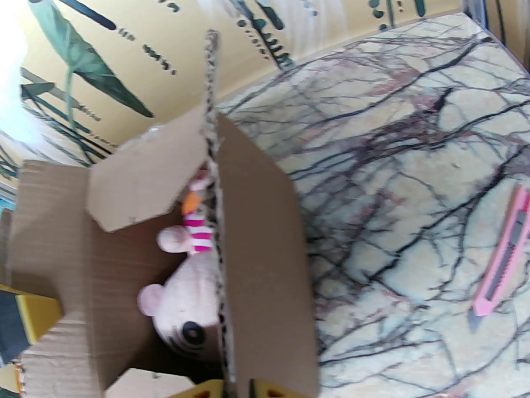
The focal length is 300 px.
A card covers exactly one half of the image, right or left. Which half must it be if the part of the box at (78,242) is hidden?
Left.

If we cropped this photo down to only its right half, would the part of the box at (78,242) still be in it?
No.

